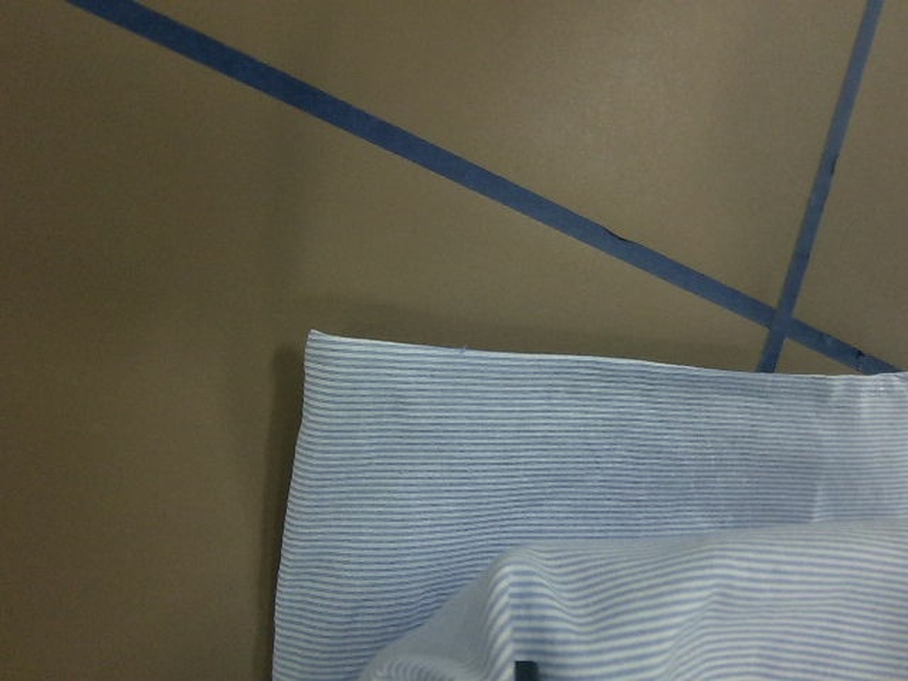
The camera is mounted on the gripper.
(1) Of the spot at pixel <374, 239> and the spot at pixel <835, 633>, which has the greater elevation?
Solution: spot at pixel <835, 633>
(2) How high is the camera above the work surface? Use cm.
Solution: 24.8
